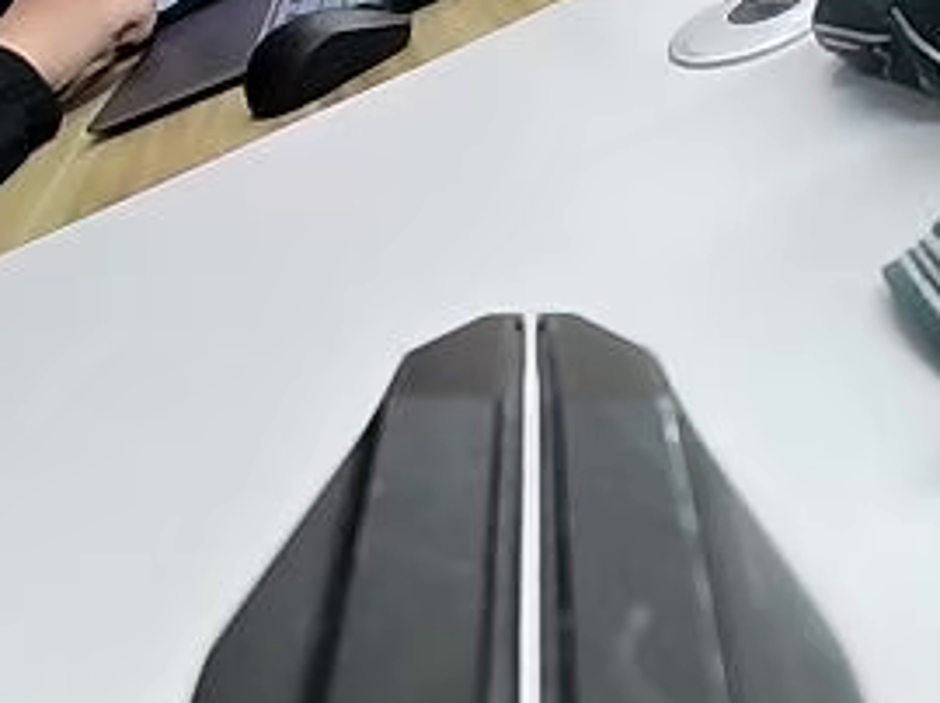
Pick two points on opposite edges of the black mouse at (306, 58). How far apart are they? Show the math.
Physical size ≈ 8.5 cm
Edges: (244, 89), (394, 15)
Size in pixels = √((394 − 244)² + (89 − 15)²) = 167 px
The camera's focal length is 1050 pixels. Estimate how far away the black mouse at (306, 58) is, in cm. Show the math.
Depth = focal length × physical size / size in pixels = 1050 × 8.5 / 167 = 53.4 cm
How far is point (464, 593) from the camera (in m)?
0.06
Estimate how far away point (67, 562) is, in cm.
26.9
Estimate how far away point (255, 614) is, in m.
0.06
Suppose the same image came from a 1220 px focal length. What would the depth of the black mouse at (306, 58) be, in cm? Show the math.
Depth = focal length × physical size / size in pixels = 1220 × 8.5 / 167 = 62.1 cm
